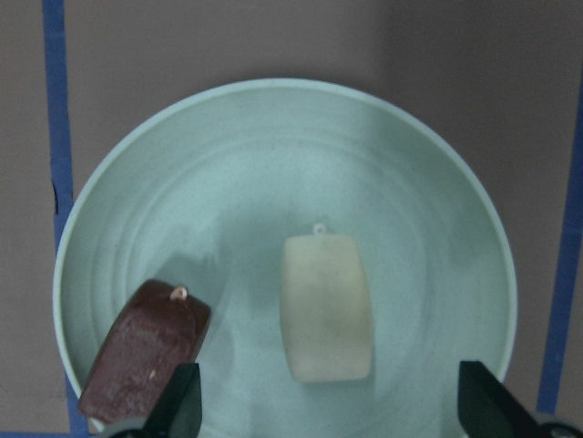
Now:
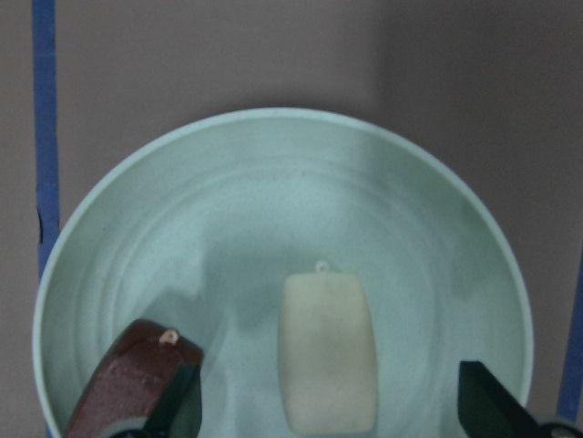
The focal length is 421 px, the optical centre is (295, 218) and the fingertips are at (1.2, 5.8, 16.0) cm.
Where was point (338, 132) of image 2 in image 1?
[331, 101]
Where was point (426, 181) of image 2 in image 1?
[416, 146]
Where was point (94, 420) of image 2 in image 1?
[112, 369]
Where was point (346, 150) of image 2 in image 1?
[340, 118]
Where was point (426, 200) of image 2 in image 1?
[416, 165]
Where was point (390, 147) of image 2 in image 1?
[381, 114]
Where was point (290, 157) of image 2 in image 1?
[287, 126]
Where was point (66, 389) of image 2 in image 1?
[85, 348]
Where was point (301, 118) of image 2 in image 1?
[297, 87]
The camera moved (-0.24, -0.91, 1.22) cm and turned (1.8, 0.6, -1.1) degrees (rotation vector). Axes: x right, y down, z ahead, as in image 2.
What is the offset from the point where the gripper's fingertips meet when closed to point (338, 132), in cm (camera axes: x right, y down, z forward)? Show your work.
Same point in image 1: (331, 101)
Lens distortion: small
Without the rotation = (331, 101) rotated by (-1.8, -0.6, 1.1) degrees = (328, 116)
Parallax in y = 116 - 132 = -16 px
Pixels from centre = 116 - 218 = -102 px
Depth = (focal length · move down - pixels from centre · move ahead) / parallax = (421 · (-0.91) - (-102) · 1.22) / (-16) = (-383.11 - (-124.44)) / (-16) = -258.67 / (-16) = 16.2 cm
Right of the camera = (x - centre x) · depth / focal length = (338 - 295) · 16.2 / 421 = 1.7 cm
Down from the camera = (y - centre y) · depth / focal length = (132 - 218) · 16.2 / 421 = -3.3 cm
From the fingertips = (right, down, depth) - fingertips = (1.7, -3.3, 16.2) - (1.2, 5.8, 16.0) = (0.5, -9.1, 0.2) cm
If I closed now, would that point be between the fingertips? no
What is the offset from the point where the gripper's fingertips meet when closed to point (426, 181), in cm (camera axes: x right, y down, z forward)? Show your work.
Same point in image 1: (416, 146)
Lens distortion: small
Without the rotation = (416, 146) rotated by (-1.8, -0.6, 1.1) degrees = (412, 162)
Parallax in y = 162 - 181 = -19 px
Pixels from centre = 162 - 218 = -56 px
Depth = (focal length · move down - pixels from centre · move ahead) / parallax = (421 · (-0.91) - (-56) · 1.22) / (-19) = (-383.11 - (-68.32)) / (-19) = -314.79 / (-19) = 16.6 cm
Right of the camera = (x - centre x) · depth / focal length = (426 - 295) · 16.6 / 421 = 5.2 cm
Down from the camera = (y - centre y) · depth / focal length = (181 - 218) · 16.6 / 421 = -1.5 cm
From the fingertips = (right, down, depth) - fingertips = (5.2, -1.5, 16.6) - (1.2, 5.8, 16.0) = (4.0, -7.3, 0.6) cm
If I closed now, would that point be between the fingertips? no
